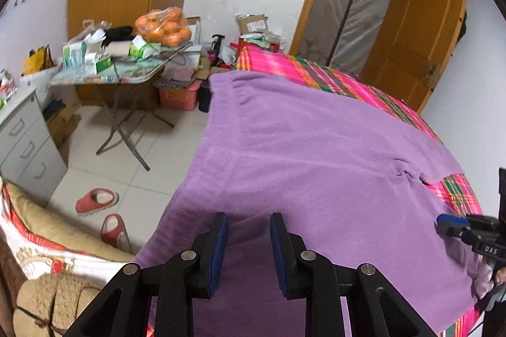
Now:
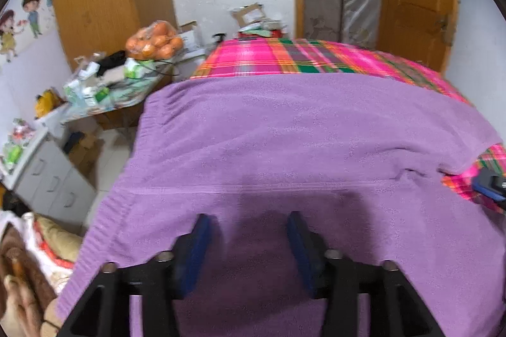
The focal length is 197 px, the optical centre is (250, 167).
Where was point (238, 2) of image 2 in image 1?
[246, 9]
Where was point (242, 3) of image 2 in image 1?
[249, 11]
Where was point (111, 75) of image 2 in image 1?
[116, 48]
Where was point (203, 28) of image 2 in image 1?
[205, 25]
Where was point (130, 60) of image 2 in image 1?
[140, 38]
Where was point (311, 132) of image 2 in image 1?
[350, 137]
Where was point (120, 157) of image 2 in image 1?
[96, 137]
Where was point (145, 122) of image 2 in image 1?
[219, 98]
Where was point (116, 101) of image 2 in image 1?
[120, 74]
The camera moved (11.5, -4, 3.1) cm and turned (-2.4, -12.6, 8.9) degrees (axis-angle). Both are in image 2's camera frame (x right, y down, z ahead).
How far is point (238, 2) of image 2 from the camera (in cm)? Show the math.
Match in image 1: (246, 9)
Lens distortion: too large to triangulate
Estimated depth ≈ 110.3 cm
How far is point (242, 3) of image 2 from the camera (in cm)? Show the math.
Match in image 1: (249, 11)
Lens distortion: too large to triangulate
Estimated depth ≈ 110.9 cm
